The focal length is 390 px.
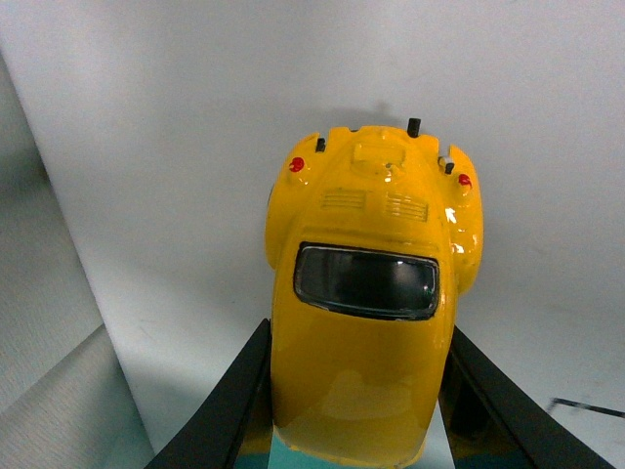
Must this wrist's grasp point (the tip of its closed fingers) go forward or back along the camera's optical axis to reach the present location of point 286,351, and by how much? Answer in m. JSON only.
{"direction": "back", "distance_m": 0.027}

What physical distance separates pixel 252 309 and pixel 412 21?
0.333 ft

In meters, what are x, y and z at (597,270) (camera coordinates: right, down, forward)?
(0.072, 0.008, 0.098)

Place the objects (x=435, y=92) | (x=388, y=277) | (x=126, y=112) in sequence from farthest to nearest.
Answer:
(x=126, y=112) → (x=435, y=92) → (x=388, y=277)

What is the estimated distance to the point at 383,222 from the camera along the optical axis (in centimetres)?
6.9

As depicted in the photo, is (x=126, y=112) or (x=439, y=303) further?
(x=126, y=112)

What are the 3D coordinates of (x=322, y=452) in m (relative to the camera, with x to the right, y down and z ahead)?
(0.002, 0.044, 0.080)

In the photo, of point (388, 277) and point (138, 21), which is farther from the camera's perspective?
point (138, 21)

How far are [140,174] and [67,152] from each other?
0.097ft

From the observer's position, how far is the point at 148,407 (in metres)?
0.206

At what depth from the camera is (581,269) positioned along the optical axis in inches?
3.88

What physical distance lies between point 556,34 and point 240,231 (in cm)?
9.4

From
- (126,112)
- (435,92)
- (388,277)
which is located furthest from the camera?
(126,112)

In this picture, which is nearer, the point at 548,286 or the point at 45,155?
the point at 548,286

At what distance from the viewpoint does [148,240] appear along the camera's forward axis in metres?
0.141

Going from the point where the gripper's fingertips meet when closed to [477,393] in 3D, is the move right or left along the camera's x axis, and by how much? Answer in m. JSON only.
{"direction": "right", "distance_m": 0.022}

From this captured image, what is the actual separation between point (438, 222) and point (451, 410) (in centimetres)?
4.1

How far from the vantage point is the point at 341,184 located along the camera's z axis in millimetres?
72

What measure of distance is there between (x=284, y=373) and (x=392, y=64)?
0.236 feet

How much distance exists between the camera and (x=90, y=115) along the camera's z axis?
0.401 feet

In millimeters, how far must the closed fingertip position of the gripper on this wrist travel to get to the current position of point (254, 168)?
50

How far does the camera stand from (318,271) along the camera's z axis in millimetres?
71

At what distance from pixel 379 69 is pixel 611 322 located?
90mm

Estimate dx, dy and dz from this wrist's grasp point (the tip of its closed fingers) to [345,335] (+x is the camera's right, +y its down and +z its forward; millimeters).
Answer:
(-3, -4, -31)

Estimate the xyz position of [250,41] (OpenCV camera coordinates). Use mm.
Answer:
(-15, -50, 97)

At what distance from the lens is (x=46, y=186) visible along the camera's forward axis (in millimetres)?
146

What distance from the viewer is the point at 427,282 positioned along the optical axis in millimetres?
69
